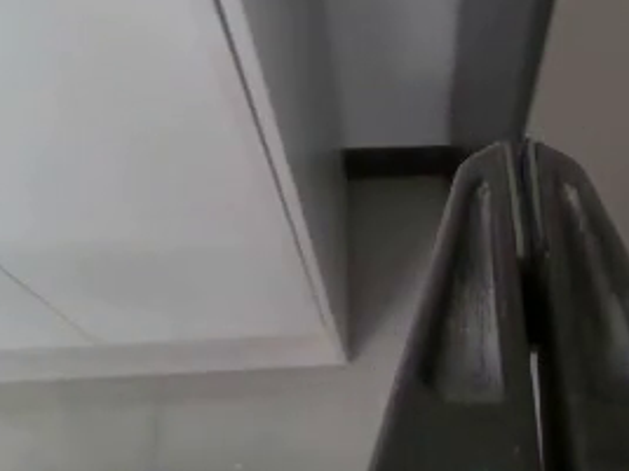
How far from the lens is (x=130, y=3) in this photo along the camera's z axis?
1.592 feet

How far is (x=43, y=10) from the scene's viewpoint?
19.63 inches

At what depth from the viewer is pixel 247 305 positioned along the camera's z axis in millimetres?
910

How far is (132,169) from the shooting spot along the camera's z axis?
2.159 ft

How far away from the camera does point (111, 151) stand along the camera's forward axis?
63.4 cm
